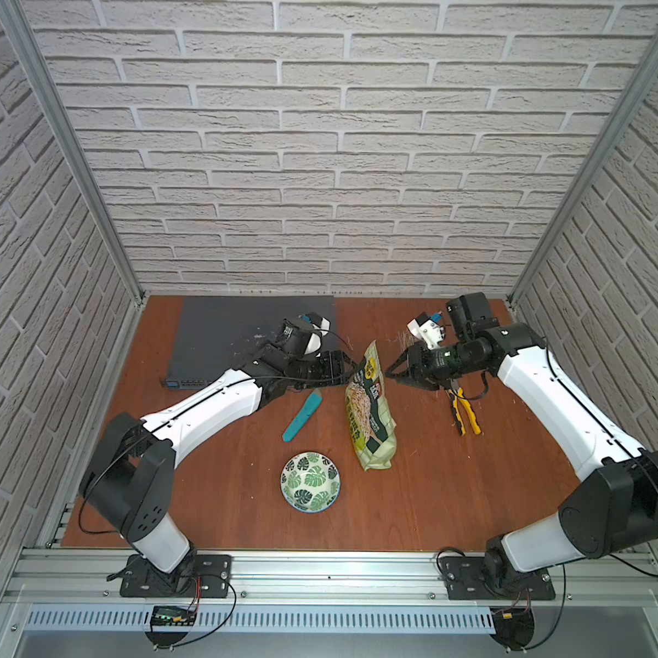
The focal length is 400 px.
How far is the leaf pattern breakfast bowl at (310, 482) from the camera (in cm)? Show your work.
Edge pixels: (279, 482), (340, 482)
Physical size ~ 12.8 cm
Apparent size = 340 - 279 = 61 px
Depth = focal length * physical size / apparent size = 400 * 12.8 / 61 = 83.9 cm
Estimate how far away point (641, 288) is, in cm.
79.6
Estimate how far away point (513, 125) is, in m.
0.875
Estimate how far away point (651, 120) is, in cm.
78.5
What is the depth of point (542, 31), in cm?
74.1
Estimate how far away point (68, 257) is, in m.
0.916
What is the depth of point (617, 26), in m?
0.741
